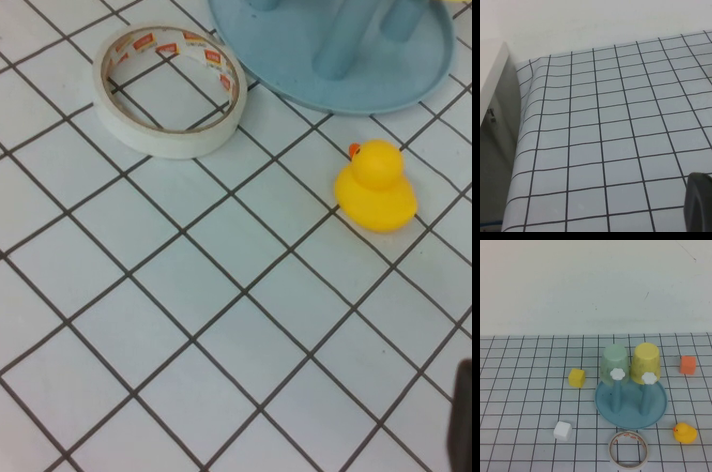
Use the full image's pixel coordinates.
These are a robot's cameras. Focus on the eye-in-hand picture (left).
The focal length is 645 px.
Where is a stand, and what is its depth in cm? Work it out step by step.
Position in the image: (373, 84)
Opposite edges: (223, 39), (455, 39)
Apparent span = 455 - 223 = 232 px
Actual span ≈ 16.8 cm
Depth = focal length * actual span / apparent span = 645 * 16.8 / 232 = 46.7 cm
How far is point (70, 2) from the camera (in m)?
0.41
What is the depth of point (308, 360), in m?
0.33
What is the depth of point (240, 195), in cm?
37.2
